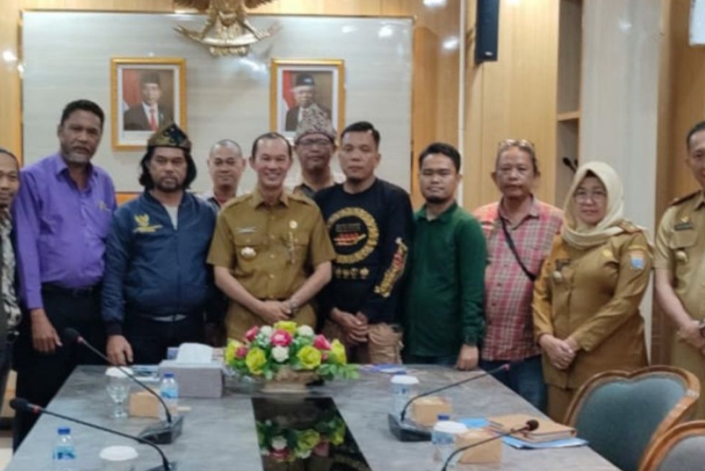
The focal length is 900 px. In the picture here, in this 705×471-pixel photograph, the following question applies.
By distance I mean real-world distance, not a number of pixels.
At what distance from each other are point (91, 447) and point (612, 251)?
1.97 metres

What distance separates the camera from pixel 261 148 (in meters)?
3.35

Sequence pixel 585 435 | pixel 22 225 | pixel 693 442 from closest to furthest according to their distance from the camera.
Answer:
pixel 693 442 < pixel 585 435 < pixel 22 225

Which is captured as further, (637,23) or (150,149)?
(637,23)

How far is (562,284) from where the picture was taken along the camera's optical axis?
10.8 ft

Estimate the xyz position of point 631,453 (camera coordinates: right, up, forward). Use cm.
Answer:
(74, -58, 240)

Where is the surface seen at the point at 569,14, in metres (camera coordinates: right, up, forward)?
(1.19, 1.21, 4.96)

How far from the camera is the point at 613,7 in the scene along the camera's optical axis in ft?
15.3

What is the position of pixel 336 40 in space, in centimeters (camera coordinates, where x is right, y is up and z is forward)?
(-9, 110, 509)

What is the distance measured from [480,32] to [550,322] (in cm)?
218

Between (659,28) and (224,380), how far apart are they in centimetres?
317

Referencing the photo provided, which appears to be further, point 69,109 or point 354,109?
point 354,109

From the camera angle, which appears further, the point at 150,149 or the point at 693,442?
the point at 150,149

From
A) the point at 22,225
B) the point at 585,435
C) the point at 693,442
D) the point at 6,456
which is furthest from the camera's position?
the point at 6,456

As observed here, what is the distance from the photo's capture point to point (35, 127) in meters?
4.91

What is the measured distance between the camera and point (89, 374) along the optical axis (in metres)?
2.94

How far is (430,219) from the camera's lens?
3.47 metres

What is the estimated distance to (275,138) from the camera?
3385mm

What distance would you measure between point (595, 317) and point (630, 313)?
0.40 feet

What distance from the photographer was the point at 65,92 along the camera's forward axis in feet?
16.2

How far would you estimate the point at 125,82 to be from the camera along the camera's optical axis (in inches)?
196

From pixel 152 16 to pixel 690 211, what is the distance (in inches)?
121

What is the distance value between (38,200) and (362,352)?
1.36 meters
